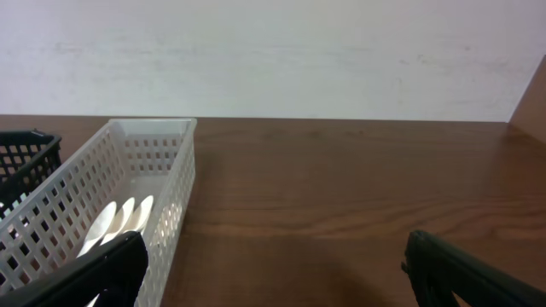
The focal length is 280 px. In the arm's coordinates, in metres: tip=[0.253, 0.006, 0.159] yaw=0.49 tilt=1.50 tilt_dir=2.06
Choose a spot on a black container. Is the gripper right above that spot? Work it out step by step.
Black container: at (29, 147)
Spot straight below the gripper: below the image
Offset right in the image: about -0.313 m
Offset up in the image: about 0.242 m
Image right, in the arm's axes = (cos(yaw), sin(yaw)) = (cos(0.49), sin(0.49)) = (0.882, 0.471)
Image up, in the arm's axes = (-sin(yaw), cos(yaw)) = (-0.471, 0.882)
Move = offset right * image right + offset up * image up = -0.313 * (0.882, 0.471) + 0.242 * (-0.471, 0.882) = (-0.390, 0.066) m
Goal = tip + move = (0.253, 0.006) + (-0.390, 0.066) = (-0.137, 0.072) m
Distance to move = sqrt((-0.390)^2 + 0.066^2) = 0.396 m
Lined up (within 0.02 m)? 0.396 >= 0.02, so no
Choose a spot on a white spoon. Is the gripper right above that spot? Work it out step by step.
White spoon: at (103, 221)
Spot straight below the gripper: below the image
Offset right in the image: about -0.198 m
Offset up in the image: about 0.176 m
Image right, in the arm's axes = (cos(yaw), sin(yaw)) = (cos(0.49), sin(0.49)) = (0.882, 0.471)
Image up, in the arm's axes = (-sin(yaw), cos(yaw)) = (-0.471, 0.882)
Move = offset right * image right + offset up * image up = -0.198 * (0.882, 0.471) + 0.176 * (-0.471, 0.882) = (-0.258, 0.062) m
Goal = tip + move = (0.253, 0.006) + (-0.258, 0.062) = (-0.005, 0.068) m
Distance to move = sqrt((-0.258)^2 + 0.062^2) = 0.265 m
Lined up (within 0.02 m)? 0.265 >= 0.02, so no
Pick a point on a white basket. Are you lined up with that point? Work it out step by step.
White basket: at (133, 161)
Spot straight below the gripper: below the image
Offset right in the image: about -0.206 m
Offset up in the image: about 0.282 m
Image right, in the arm's axes = (cos(yaw), sin(yaw)) = (cos(0.49), sin(0.49)) = (0.882, 0.471)
Image up, in the arm's axes = (-sin(yaw), cos(yaw)) = (-0.471, 0.882)
Move = offset right * image right + offset up * image up = -0.206 * (0.882, 0.471) + 0.282 * (-0.471, 0.882) = (-0.315, 0.152) m
Goal = tip + move = (0.253, 0.006) + (-0.315, 0.152) = (-0.062, 0.158) m
Distance to move = sqrt((-0.315)^2 + 0.152^2) = 0.350 m
Lined up (within 0.02 m)? 0.350 >= 0.02, so no
